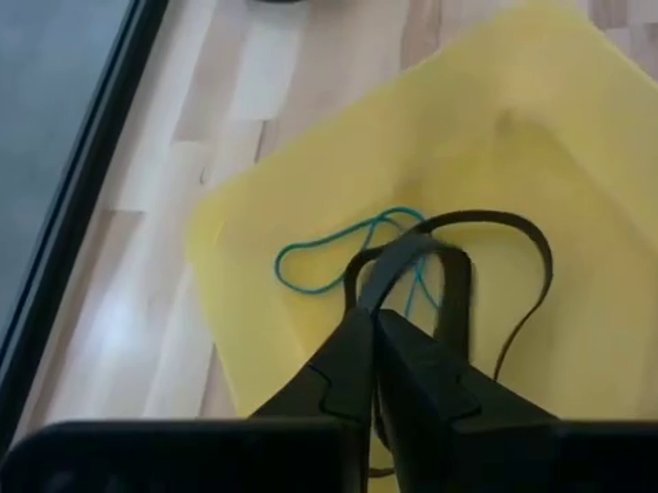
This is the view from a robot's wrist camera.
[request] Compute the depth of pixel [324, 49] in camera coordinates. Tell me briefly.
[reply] Close to 29.9 centimetres.
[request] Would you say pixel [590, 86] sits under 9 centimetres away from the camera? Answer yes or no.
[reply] no
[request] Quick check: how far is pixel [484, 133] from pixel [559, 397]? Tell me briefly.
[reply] I get 13.5 centimetres.
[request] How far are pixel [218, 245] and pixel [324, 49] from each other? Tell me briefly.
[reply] Just about 16.5 centimetres.
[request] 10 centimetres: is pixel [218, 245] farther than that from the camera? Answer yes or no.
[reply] yes
